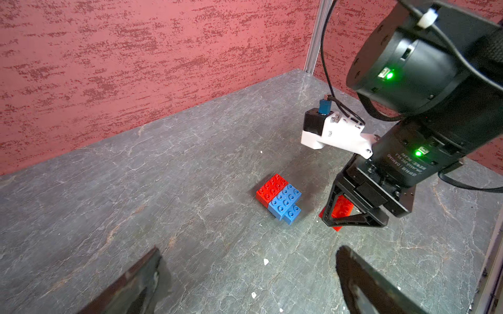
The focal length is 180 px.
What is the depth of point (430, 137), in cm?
15.6
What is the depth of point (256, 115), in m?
0.561
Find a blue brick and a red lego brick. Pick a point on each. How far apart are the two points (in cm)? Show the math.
Blue brick: pixel (282, 203), depth ≈ 32.9 cm
Red lego brick: pixel (268, 192), depth ≈ 34.4 cm
Offset in the image plane ≈ 2.9 cm
Depth offset = 34.4 − 32.9 = 1.5 cm
Distance = √(offset in the image plane² + depth offset²) = √(2.9² + 1.5²) = 3.3 cm
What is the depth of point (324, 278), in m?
0.289
